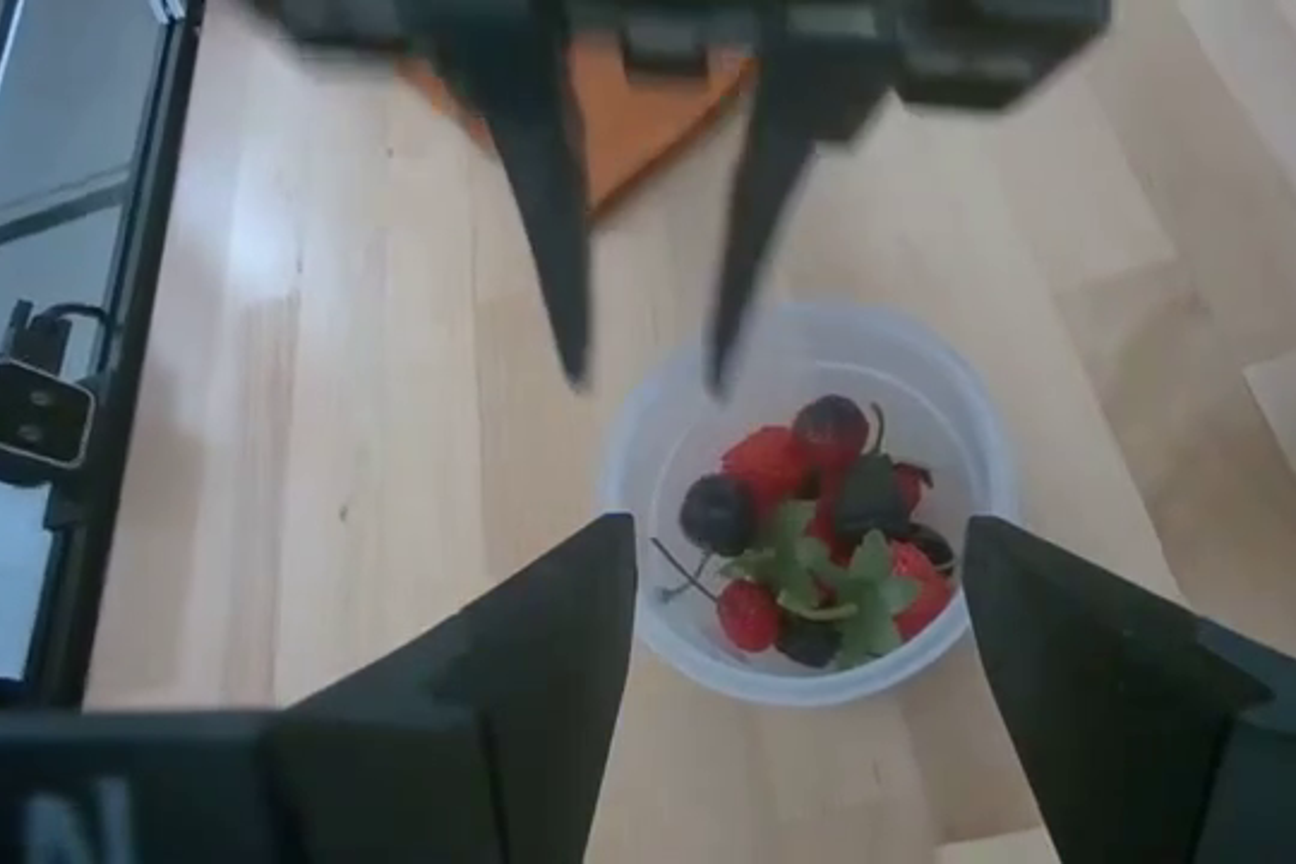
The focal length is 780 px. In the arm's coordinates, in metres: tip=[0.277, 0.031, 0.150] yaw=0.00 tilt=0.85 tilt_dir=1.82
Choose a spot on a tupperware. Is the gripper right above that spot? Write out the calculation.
Tupperware: at (798, 502)
Spot straight below the gripper: (877, 654)
Error right in the image ~ -0.025 m
Error up in the image ~ 0.053 m
Image right, in the arm's axes = (cos(yaw), sin(yaw)) = (cos(0.00), sin(0.00)) = (1.000, 0.000)
Image up, in the arm's axes = (-sin(yaw), cos(yaw)) = (0.000, 1.000)
Move = error right * image right + error up * image up = -0.025 * (1.000, 0.000) + 0.053 * (0.000, 1.000) = (-0.025, 0.053) m
Target = tip + move = (0.277, 0.031) + (-0.025, 0.053) = (0.252, 0.084) m
Distance to move = sqrt((-0.025)**2 + 0.053**2) = 0.059 m
Lined up (within 0.02 m)? 0.059 >= 0.02, so no
